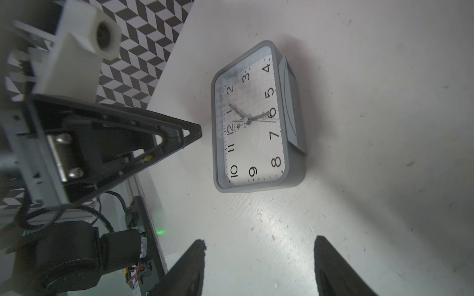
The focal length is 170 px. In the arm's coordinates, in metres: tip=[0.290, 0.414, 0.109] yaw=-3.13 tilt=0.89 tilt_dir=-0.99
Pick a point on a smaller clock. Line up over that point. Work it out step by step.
Smaller clock: at (259, 144)
Where the gripper would land: (294, 224)
Gap right in the image ≈ -0.023 m
Gap up in the image ≈ 0.076 m
Image right, in the arm's axes = (cos(yaw), sin(yaw)) = (cos(-3.13), sin(-3.13)) = (-1.000, -0.012)
Image up, in the arm's axes = (-sin(yaw), cos(yaw)) = (0.012, -1.000)
Move = gap right × image right + gap up × image up = -0.023 × (-1.000, -0.012) + 0.076 × (0.012, -1.000) = (0.024, -0.076) m
New position = tip + move = (0.290, 0.414) + (0.024, -0.076) = (0.314, 0.338) m
Length of the move = √(0.024² + (-0.076)²) = 0.080 m
Lined up before the move (within 0.02 m)? 0.080 ≥ 0.02, so no
